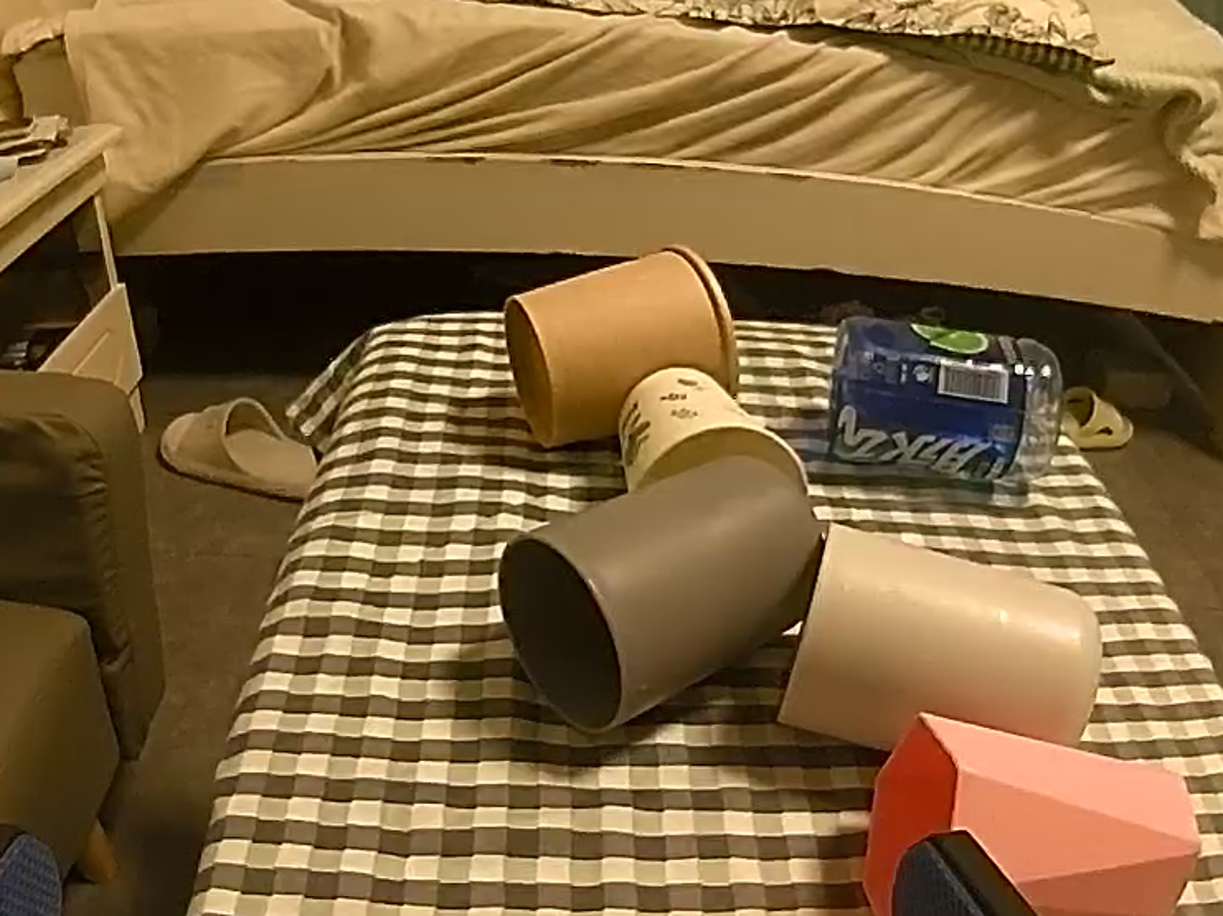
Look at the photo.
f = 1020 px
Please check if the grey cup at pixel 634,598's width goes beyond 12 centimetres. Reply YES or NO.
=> NO
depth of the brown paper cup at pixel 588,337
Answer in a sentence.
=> Relative to the camera, the brown paper cup at pixel 588,337 sits at a depth of 44.3 centimetres.
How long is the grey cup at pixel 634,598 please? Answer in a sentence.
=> Tip to tip, the grey cup at pixel 634,598 measures about 11.6 centimetres.
